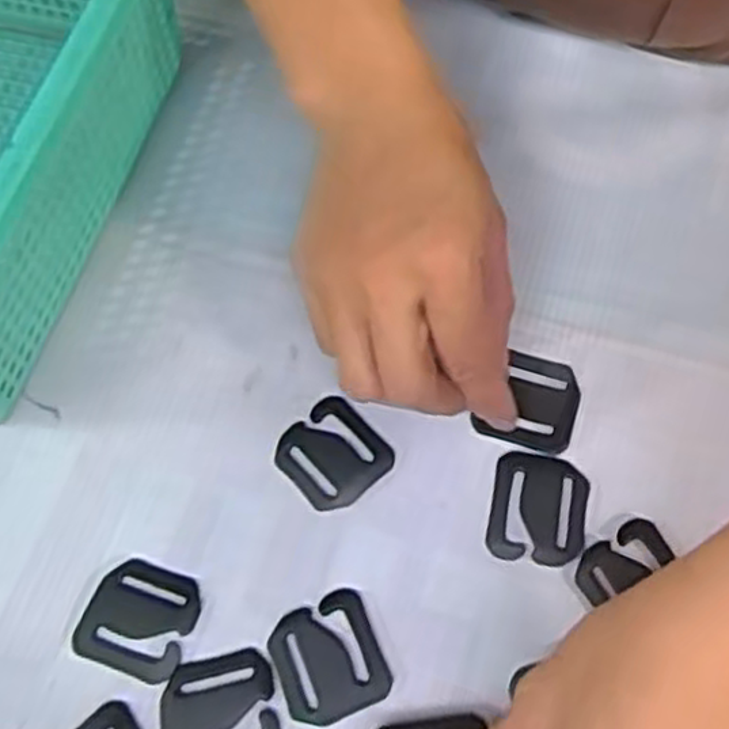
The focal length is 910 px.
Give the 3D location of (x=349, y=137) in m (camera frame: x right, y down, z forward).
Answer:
(-0.005, -0.079, 0.314)

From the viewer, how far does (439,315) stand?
1.008 feet

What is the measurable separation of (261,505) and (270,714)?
0.233 feet

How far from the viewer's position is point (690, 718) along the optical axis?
227 millimetres

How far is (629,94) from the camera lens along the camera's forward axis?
0.396m

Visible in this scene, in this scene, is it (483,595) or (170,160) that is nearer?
(483,595)

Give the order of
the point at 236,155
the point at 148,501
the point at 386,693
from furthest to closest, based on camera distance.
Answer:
the point at 236,155
the point at 148,501
the point at 386,693

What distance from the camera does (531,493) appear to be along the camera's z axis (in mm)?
340

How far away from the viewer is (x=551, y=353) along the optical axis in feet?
1.178

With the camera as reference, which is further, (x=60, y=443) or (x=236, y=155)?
(x=236, y=155)

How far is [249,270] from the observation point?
39.2cm

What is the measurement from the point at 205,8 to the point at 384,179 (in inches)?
7.87

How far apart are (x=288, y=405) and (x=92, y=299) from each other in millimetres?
98

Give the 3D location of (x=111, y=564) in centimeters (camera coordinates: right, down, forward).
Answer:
(-9.0, 7.1, 35.6)

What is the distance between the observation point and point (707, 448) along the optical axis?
336 millimetres

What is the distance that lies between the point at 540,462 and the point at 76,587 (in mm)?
174

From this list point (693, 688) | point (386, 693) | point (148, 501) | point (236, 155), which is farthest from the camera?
point (236, 155)

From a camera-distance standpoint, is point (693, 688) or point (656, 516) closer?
point (693, 688)

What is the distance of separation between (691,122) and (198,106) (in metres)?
0.228

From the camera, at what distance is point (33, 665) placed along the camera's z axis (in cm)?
34.8

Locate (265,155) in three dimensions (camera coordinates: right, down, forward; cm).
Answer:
(-4.4, -9.4, 41.0)

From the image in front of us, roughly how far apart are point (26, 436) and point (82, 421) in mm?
21

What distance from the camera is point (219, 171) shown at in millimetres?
412
